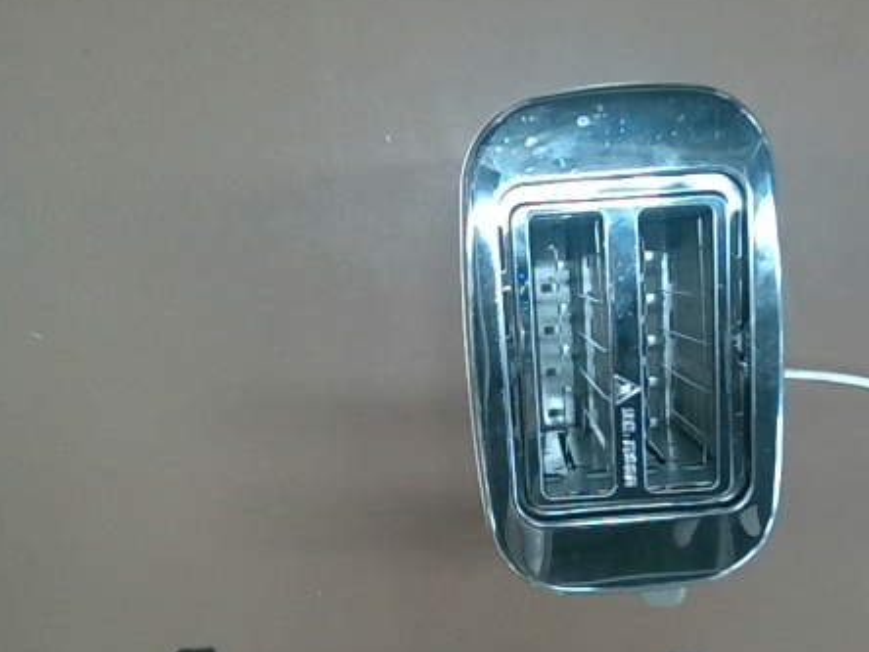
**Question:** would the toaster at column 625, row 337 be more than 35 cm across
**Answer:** no

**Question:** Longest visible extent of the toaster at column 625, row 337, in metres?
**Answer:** 0.245

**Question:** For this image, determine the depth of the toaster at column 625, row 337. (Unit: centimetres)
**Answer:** 37.0

